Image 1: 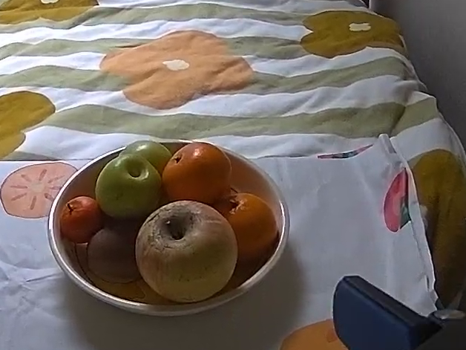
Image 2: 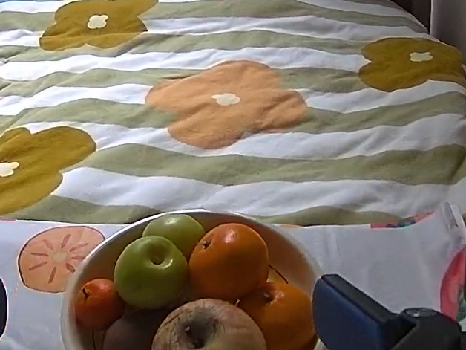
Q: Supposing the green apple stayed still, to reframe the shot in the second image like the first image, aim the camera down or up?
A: down
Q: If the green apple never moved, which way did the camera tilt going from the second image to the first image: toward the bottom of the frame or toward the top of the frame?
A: toward the bottom of the frame
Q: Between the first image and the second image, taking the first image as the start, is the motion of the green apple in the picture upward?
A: no
